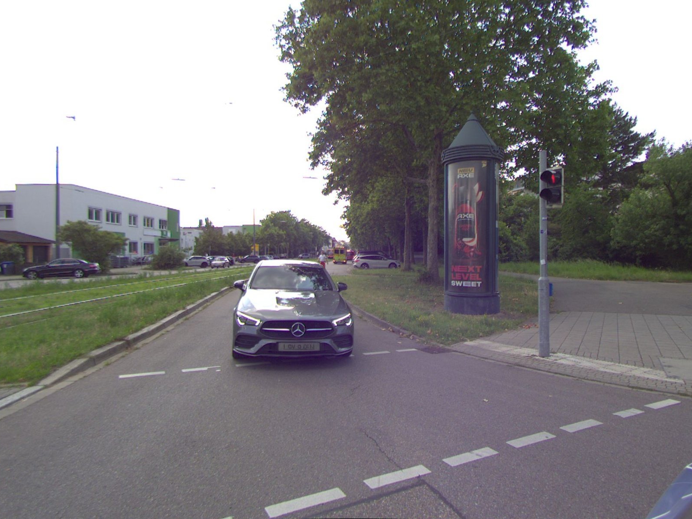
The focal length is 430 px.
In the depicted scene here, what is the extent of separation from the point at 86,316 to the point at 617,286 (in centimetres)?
2094

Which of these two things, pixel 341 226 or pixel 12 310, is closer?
pixel 12 310

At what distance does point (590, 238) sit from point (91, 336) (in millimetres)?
36885

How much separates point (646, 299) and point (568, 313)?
5.16m

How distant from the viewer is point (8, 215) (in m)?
52.8

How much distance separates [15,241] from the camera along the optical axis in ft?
133

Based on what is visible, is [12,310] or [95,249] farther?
[95,249]

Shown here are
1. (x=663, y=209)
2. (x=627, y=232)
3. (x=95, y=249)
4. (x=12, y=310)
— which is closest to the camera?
(x=12, y=310)

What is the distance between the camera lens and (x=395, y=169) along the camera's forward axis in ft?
78.9

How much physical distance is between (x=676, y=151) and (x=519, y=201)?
144 feet

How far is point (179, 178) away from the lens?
38.9 metres

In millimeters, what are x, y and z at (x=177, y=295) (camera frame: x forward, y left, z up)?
(13235, 5133, -1055)

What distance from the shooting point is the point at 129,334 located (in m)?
7.51

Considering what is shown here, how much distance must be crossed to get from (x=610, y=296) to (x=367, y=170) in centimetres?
1216

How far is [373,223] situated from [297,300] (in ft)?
124

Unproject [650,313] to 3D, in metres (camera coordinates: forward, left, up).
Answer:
(11.46, -8.24, -1.41)

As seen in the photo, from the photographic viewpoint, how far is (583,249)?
35134 mm

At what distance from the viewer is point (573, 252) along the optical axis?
35.6 metres

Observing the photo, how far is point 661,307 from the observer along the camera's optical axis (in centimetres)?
1257

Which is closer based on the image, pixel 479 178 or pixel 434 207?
pixel 479 178

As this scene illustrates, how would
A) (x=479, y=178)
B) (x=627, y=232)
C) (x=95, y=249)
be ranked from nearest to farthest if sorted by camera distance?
(x=479, y=178) < (x=627, y=232) < (x=95, y=249)

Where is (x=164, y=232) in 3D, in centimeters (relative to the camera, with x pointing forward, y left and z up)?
(7197, 3005, 436)

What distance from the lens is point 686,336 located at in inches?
322
